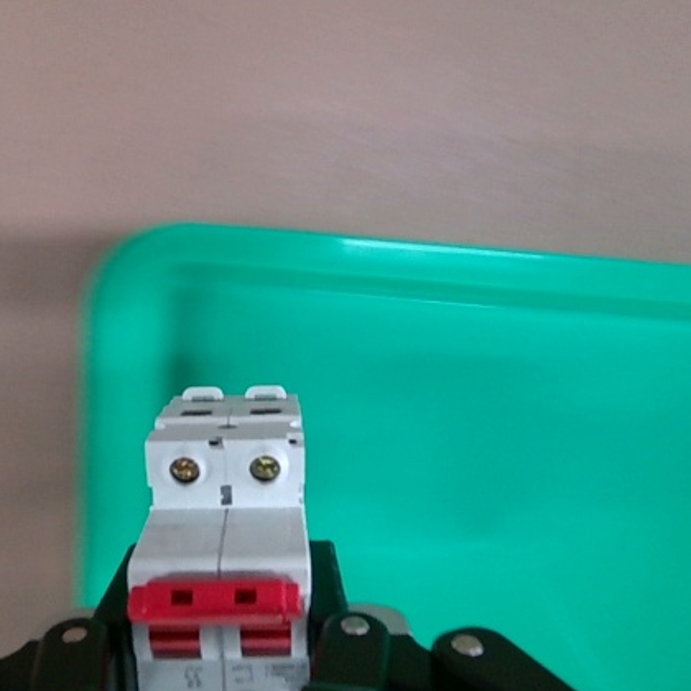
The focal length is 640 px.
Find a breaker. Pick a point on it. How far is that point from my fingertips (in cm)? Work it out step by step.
Where the fingertips would meet: at (230, 574), depth ≈ 16.4 cm
Breaker: at (222, 545), depth ≈ 13.4 cm
Forward = object depth − fingertip depth = 13.4 − 16.4 = -3.0 cm
Right of the fingertips ≈ 0.0 cm
Down from the fingertips ≈ -1.7 cm
Distance = √(forward² + right² + down²) = √((-3.0)² + 0.0² + (-1.7)²) = 3.4 cm
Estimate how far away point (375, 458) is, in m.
0.277
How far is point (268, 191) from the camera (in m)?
0.253
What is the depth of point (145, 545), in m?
0.134
